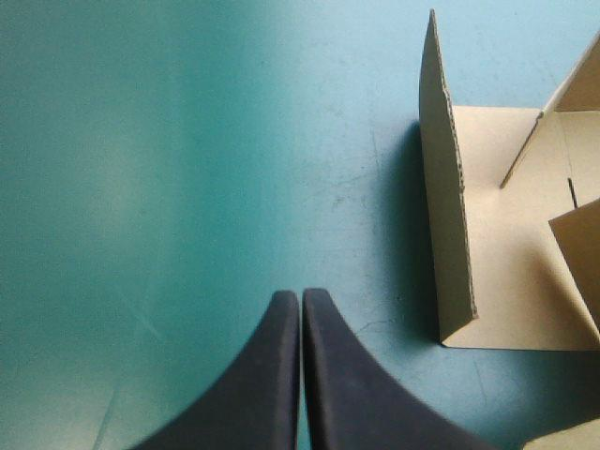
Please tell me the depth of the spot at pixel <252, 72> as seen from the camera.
39.8 cm, roughly.

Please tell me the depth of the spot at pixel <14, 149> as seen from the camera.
36.1 cm, roughly.

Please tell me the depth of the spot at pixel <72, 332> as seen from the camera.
29.9 cm, roughly.

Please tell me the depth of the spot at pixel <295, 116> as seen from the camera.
37.8 cm, roughly.

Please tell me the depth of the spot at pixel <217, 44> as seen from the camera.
41.2 cm, roughly.

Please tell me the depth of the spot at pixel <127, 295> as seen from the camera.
31.0 cm, roughly.

